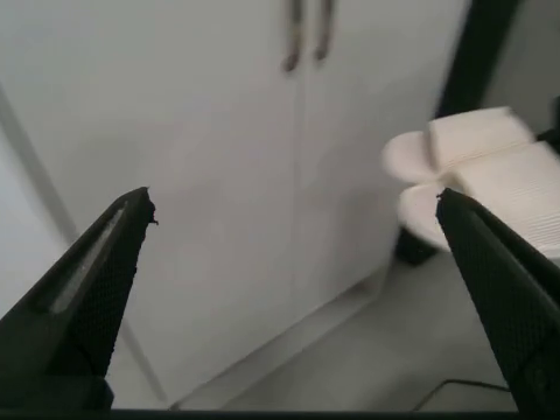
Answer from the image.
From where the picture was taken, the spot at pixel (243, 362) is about 23.6 inches away.
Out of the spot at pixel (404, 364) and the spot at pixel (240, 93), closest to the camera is the spot at pixel (240, 93).
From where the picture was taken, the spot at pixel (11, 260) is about 9.2 inches away.
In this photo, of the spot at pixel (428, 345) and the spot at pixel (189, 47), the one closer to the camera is the spot at pixel (189, 47).
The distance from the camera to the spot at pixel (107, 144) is 9.7 inches.
